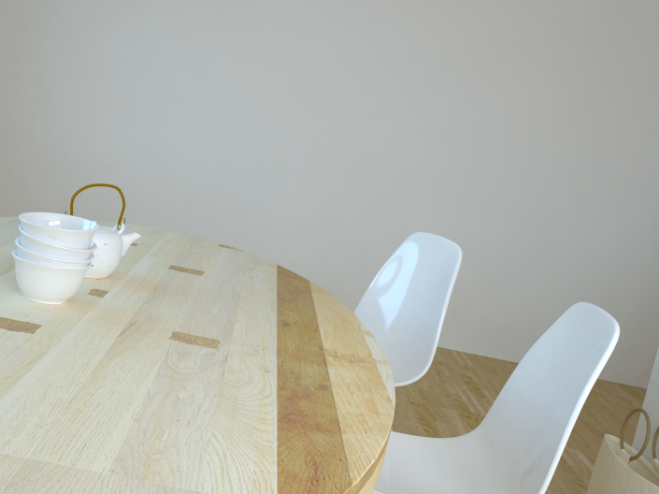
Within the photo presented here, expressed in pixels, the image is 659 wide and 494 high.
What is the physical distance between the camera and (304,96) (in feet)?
16.2

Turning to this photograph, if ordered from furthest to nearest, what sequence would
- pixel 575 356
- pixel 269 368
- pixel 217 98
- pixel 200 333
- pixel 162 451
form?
pixel 217 98, pixel 575 356, pixel 200 333, pixel 269 368, pixel 162 451

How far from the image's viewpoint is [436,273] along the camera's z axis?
8.71 feet

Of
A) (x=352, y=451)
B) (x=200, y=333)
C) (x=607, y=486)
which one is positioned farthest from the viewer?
(x=607, y=486)

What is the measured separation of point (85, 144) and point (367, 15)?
186 cm

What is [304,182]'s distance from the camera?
16.5 feet

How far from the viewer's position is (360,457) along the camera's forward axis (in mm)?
1143

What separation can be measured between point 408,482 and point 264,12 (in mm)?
3618

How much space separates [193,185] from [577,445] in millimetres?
2575

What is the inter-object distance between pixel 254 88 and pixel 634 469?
119 inches

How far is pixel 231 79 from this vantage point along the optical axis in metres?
4.90

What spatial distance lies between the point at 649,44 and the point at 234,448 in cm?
467

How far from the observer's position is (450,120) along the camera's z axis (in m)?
5.02

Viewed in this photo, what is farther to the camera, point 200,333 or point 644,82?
point 644,82

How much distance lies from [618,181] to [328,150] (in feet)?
5.79

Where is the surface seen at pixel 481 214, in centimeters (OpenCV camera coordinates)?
(92, -20, 512)

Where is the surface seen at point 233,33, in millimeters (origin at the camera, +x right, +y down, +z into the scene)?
(-572, -1268, 4860)

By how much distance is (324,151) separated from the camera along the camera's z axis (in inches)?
197

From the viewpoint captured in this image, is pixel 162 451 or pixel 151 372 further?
pixel 151 372

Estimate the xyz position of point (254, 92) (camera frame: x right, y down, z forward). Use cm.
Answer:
(-45, -93, 492)

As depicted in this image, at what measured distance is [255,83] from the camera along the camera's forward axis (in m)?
4.91

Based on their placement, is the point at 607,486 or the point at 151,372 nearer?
the point at 151,372

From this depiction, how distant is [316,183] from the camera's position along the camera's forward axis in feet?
16.5
